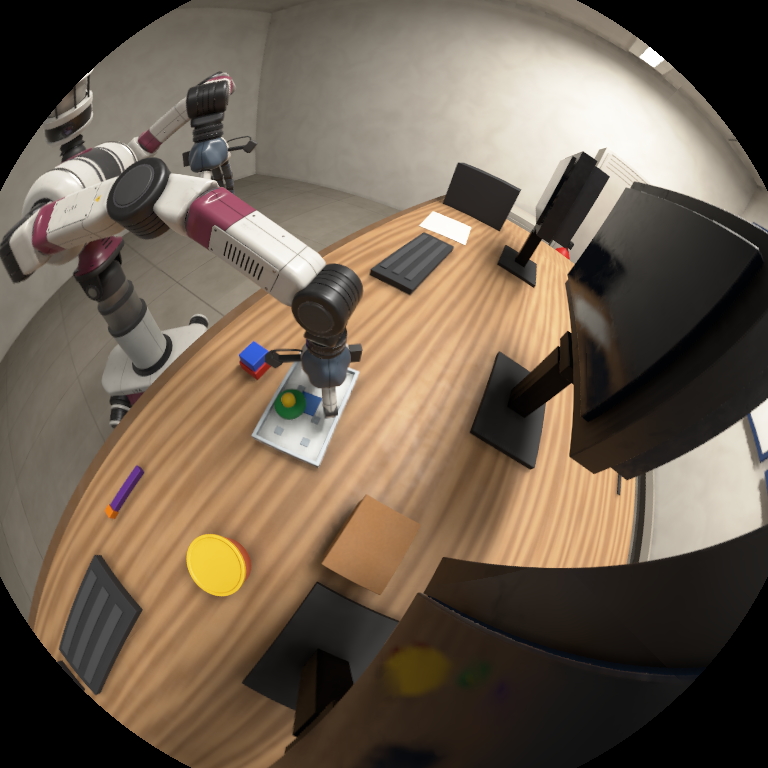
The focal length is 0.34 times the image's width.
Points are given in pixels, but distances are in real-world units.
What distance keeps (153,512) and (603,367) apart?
772 millimetres

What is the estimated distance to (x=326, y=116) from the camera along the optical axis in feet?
7.206

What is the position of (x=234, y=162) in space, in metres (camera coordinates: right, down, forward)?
(-2.631, -3.898, 2.811)

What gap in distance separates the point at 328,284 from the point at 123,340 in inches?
31.19

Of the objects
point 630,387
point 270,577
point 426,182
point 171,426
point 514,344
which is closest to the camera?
point 630,387

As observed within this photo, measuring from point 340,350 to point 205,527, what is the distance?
0.401m

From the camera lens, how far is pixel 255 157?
3078 mm

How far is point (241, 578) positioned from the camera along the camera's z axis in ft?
0.880

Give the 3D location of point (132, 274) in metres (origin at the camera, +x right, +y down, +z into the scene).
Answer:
(-2.564, -1.116, 1.570)

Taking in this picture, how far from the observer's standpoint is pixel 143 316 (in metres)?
0.542

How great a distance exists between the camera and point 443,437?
53.4 cm

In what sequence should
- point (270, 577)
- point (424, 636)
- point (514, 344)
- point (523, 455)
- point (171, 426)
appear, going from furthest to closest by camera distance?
point (514, 344) > point (523, 455) > point (171, 426) > point (270, 577) > point (424, 636)

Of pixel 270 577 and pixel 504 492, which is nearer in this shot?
pixel 270 577

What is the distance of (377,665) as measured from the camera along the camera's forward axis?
0.306 ft

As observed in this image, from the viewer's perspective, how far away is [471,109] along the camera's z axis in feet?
5.154

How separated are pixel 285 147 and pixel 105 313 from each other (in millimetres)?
4482

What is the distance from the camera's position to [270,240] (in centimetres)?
23.8

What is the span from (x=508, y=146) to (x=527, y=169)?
33.8 cm

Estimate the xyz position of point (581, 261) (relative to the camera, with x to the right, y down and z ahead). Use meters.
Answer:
(0.460, -0.285, 0.432)

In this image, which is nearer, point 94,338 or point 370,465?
point 370,465

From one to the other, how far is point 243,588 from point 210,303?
1.895 m

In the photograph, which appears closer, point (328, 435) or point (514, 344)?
point (328, 435)

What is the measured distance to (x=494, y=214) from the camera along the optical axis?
128.5 centimetres
